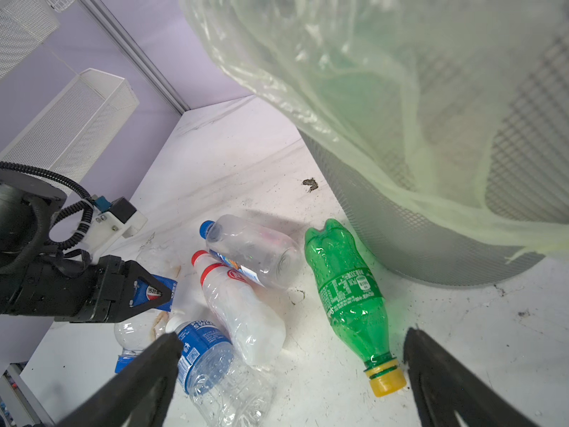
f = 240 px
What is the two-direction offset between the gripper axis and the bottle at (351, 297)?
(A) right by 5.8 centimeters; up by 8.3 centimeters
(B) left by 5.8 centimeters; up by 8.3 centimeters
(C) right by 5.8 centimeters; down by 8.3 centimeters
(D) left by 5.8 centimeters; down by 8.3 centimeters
(C)
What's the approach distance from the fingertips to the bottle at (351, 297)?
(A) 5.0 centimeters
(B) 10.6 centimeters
(B)
